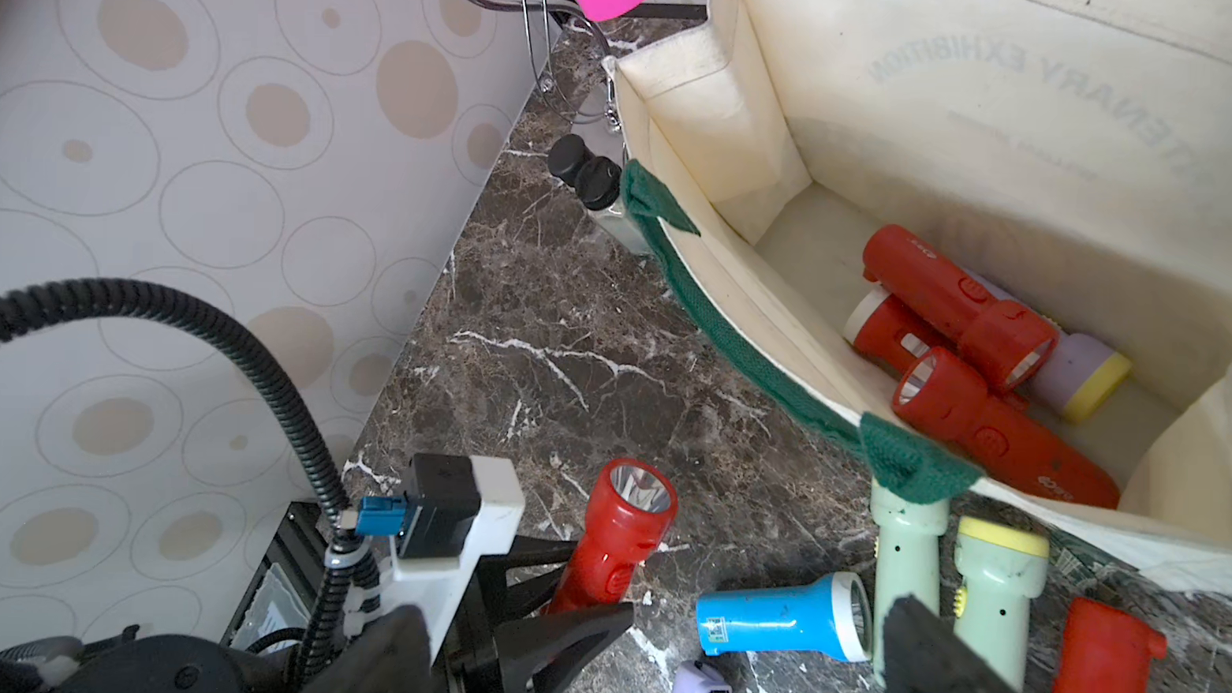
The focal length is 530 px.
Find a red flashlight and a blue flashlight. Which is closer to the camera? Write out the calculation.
Red flashlight: at (634, 501), depth ≈ 26.9 cm
Blue flashlight: at (818, 616), depth ≈ 33.5 cm
Comparison: 26.9 < 33.5
Closer: red flashlight
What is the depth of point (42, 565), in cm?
51.8
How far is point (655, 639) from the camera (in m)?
0.42
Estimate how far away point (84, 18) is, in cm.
43.3
